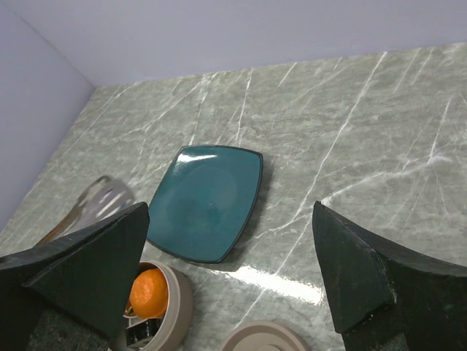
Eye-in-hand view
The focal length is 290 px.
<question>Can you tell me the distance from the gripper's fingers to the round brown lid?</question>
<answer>The separation between the fingertips and the round brown lid measures 234 mm.</answer>
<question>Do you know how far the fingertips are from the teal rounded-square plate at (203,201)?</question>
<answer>The straight-line distance between the gripper tips and the teal rounded-square plate is 300 mm.</answer>
